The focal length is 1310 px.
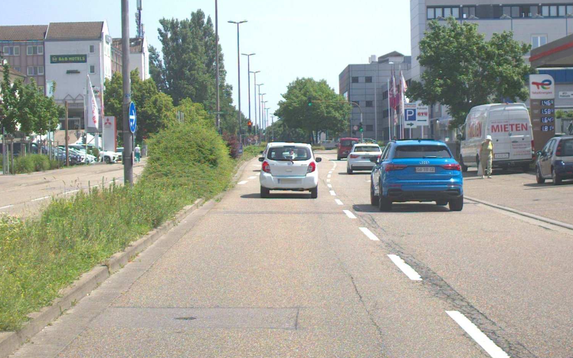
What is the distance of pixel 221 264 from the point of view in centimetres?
1692

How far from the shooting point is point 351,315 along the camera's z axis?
11797mm

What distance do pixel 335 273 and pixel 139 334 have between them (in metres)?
5.29

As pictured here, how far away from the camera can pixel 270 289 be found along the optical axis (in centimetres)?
1388

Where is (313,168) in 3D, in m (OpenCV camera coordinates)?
(0.75, -0.29, 35.51)

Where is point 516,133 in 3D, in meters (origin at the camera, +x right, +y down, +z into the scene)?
(8.91, -1.76, 50.88)

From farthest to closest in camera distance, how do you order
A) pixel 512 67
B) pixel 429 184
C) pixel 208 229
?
pixel 512 67
pixel 429 184
pixel 208 229

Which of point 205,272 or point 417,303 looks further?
point 205,272

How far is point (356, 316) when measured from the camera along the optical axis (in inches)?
464

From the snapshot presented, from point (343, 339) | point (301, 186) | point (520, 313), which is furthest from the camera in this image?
point (301, 186)

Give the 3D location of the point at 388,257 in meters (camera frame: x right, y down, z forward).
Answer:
(1.39, 1.06, 17.80)

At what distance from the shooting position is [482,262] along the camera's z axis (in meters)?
17.1

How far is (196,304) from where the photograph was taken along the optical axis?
12.4 metres

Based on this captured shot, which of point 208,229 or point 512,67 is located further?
point 512,67

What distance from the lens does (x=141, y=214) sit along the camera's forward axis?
64.3 ft

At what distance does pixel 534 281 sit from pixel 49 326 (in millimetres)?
6360

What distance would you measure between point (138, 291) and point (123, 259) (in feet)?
7.49

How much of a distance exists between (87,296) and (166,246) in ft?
23.5

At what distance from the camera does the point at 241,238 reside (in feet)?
70.1

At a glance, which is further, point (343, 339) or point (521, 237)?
point (521, 237)

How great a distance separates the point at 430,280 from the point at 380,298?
1930 mm

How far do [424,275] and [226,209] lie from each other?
15.1 metres

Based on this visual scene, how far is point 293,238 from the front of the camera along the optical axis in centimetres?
2140
